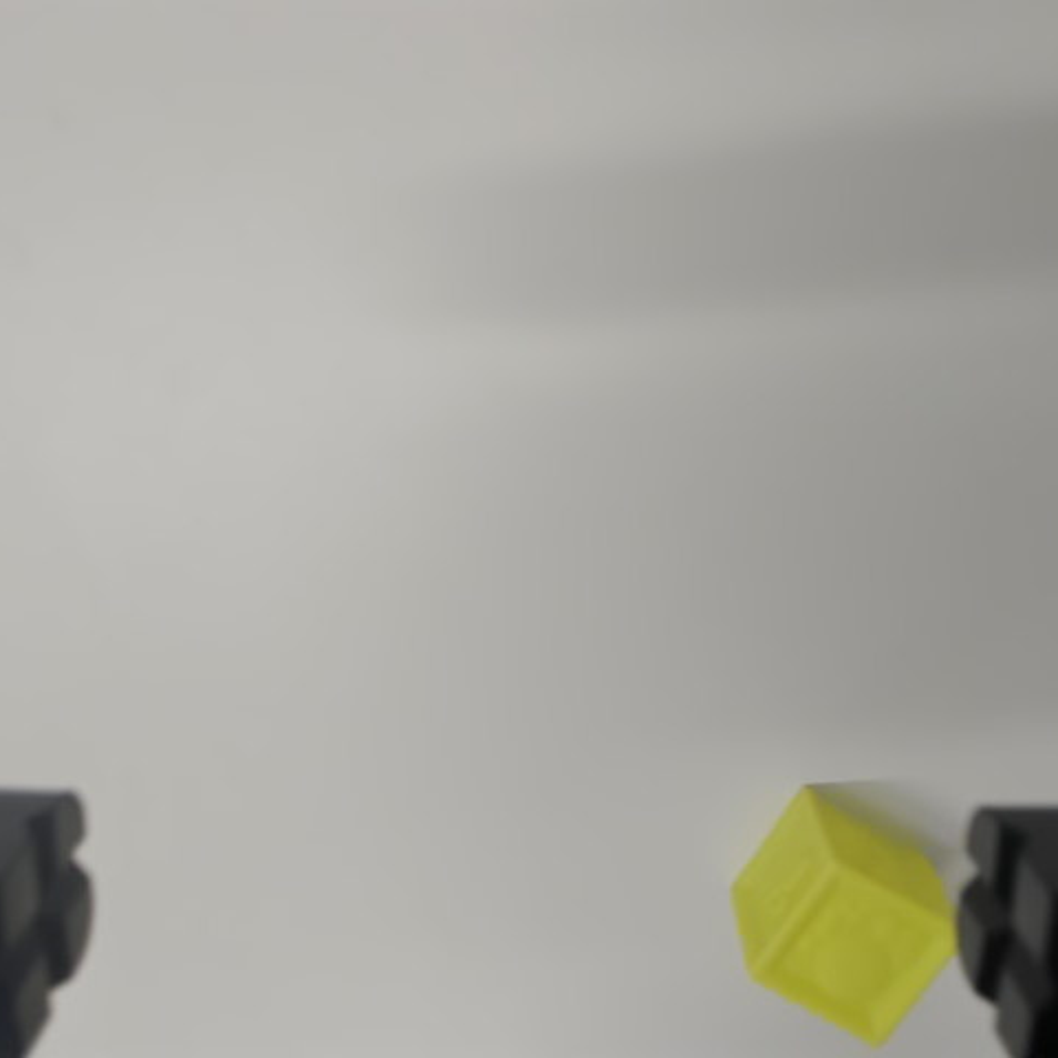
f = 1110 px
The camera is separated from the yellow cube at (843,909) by 38.1cm.
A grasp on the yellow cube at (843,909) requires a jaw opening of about 7.6cm.
